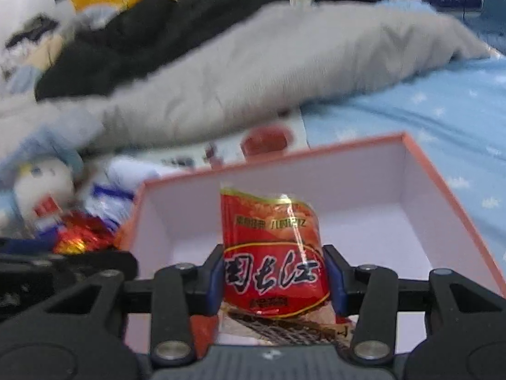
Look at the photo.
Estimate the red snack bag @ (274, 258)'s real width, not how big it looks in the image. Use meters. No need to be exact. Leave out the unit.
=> 0.04
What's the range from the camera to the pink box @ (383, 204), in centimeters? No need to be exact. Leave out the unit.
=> 46
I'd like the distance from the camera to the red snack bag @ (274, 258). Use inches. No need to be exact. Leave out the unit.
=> 5
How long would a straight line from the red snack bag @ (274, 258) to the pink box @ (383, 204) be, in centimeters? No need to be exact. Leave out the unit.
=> 37
